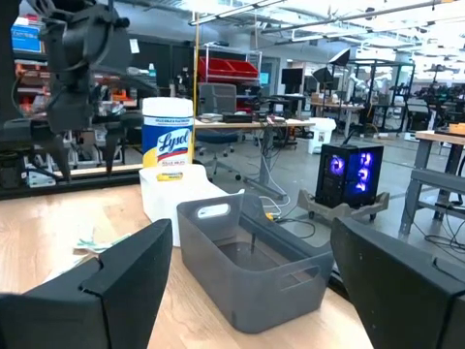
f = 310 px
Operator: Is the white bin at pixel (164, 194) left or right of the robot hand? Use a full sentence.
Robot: In the photo, the white bin at pixel (164, 194) is found to the left of the gripper.
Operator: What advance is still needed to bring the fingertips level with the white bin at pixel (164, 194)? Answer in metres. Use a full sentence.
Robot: Moving straight along its axis, the tool tip reaches the level of the white bin at pixel (164, 194) after 0.404 metres.
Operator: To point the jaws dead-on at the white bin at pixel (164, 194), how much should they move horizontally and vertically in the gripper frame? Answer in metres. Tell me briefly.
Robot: Move 0.110 metres to the left and 0.165 metres down.
